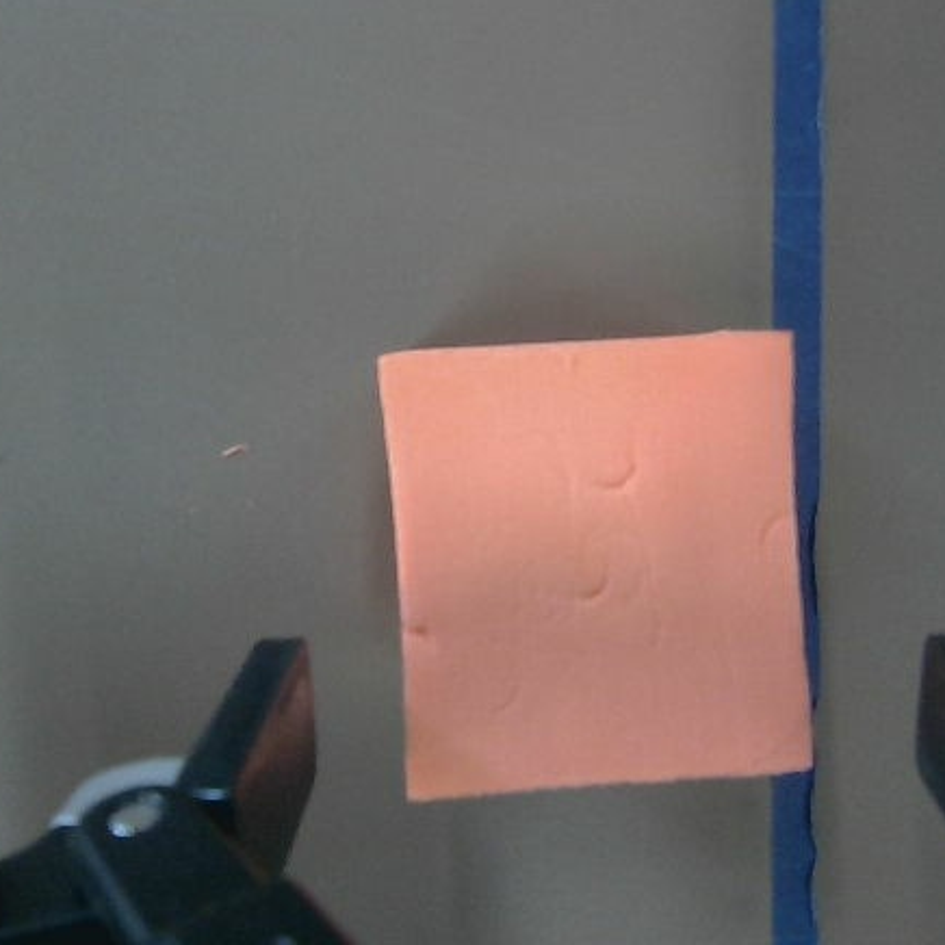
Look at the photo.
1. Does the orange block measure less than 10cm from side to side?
Yes
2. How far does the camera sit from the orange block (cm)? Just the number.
14.1
